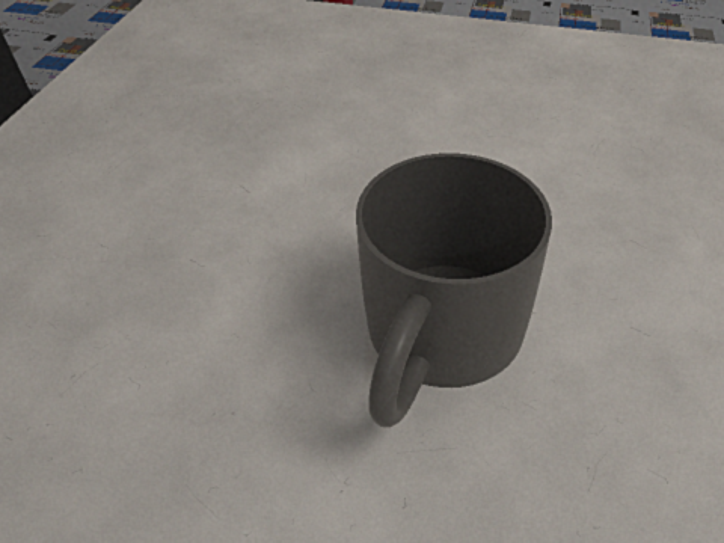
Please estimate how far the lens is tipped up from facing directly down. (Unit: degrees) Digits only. 44
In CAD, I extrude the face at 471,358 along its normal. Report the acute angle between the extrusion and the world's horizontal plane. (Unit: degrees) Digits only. 2
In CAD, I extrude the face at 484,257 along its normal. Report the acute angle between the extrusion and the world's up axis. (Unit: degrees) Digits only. 87
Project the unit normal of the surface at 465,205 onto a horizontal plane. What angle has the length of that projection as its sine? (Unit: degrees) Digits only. 89
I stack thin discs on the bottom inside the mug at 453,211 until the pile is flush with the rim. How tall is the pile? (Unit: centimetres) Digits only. 6.6
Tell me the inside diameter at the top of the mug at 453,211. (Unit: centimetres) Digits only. 7.2
